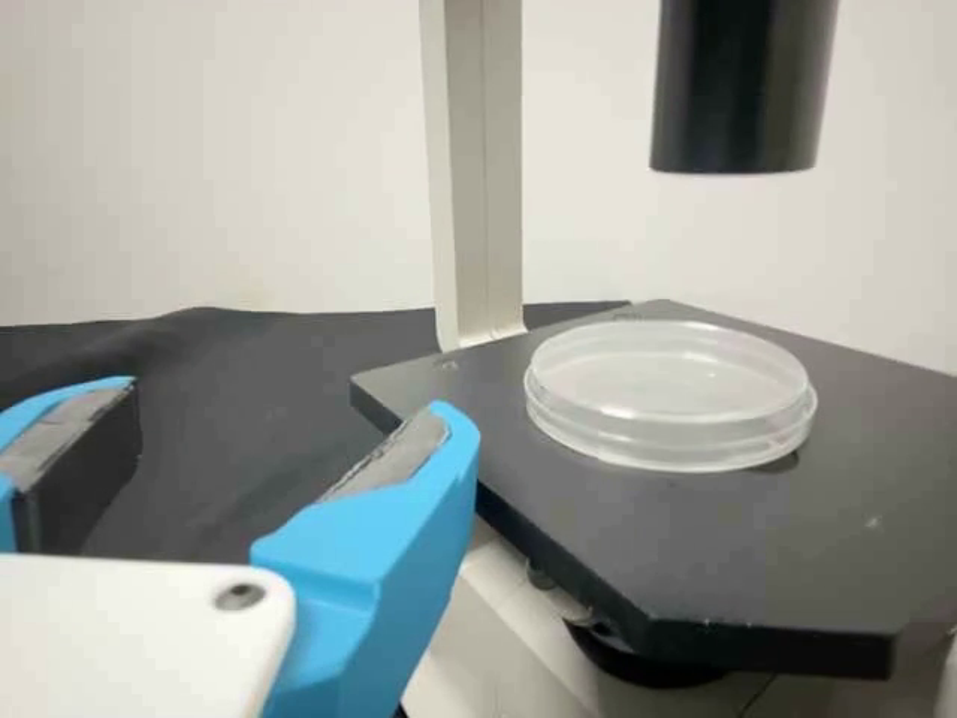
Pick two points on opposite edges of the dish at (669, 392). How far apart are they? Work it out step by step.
True size ≈ 9.1 cm
Edges: (525, 397), (817, 397)
Size in pixels = 817 − 525 = 292 px
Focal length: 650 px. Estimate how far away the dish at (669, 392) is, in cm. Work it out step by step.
Distance = focal length × true size / size in pixels = 650 × 9.1 / 292 = 20.3 cm
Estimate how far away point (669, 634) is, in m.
0.133
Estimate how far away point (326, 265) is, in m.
1.025
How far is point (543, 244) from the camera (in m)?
0.977
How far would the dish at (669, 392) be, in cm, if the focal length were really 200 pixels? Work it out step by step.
Distance = focal length × true size / size in pixels = 200 × 9.1 / 292 = 6.2 cm
